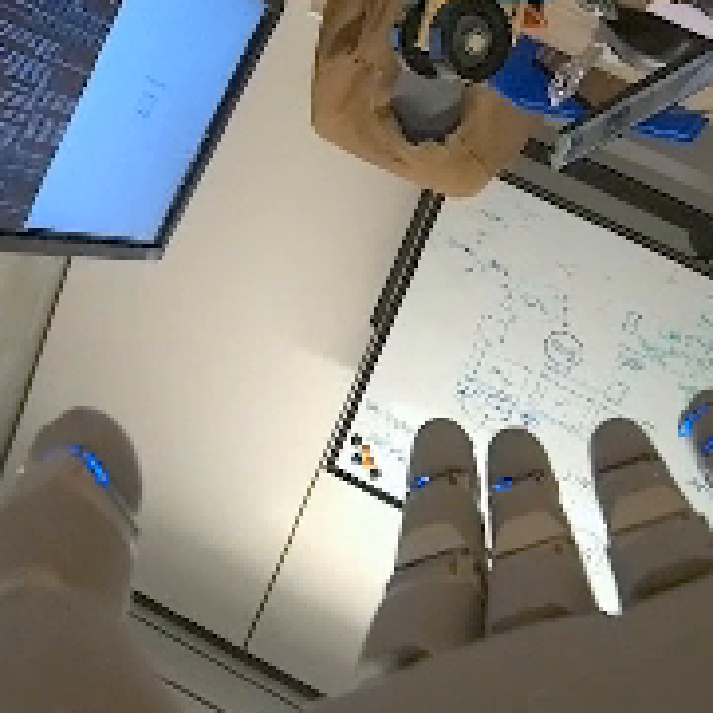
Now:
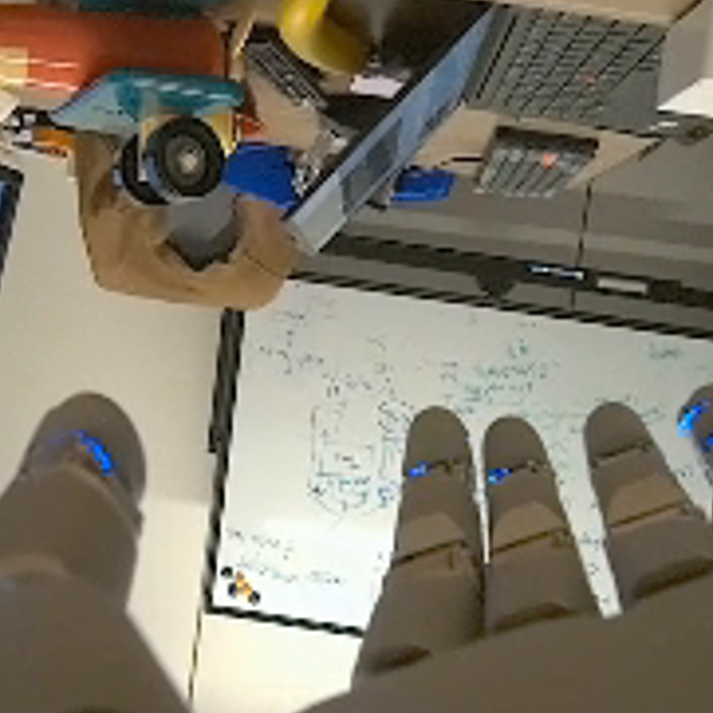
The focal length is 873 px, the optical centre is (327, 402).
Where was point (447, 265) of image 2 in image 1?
[665, 213]
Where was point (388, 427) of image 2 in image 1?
[553, 357]
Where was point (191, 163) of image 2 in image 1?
[476, 45]
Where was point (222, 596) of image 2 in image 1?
[344, 461]
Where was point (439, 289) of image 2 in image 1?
[648, 235]
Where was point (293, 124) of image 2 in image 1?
[573, 27]
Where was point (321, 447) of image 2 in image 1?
[479, 354]
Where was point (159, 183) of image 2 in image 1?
[439, 56]
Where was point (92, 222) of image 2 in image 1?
[325, 65]
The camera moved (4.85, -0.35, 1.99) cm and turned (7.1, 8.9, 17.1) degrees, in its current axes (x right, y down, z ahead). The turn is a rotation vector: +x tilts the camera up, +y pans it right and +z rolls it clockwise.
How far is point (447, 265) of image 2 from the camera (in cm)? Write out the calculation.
Same point in image 1: (665, 213)
Lens distortion: small, but non-square pixels can throw off triangulation
Depth: about 205.4 cm
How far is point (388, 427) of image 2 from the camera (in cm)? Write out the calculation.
Same point in image 1: (553, 357)
Lens distortion: small
With the camera's turn undone = (553, 357) rotated by (-7.1, -8.9, -17.1) degrees = (408, 421)
Disparity in x = 408 - 388 = 20 px
Pixels from centre = 408 - 327 = 81 px
Depth = (focal length * move right - pixels from centre * move ahead) / disparity = (873 * 4.85 - 81 * 1.99) / 20 = (4234.05 - 161.19) / 20 = 4072.86 / 20 = 203.6 cm
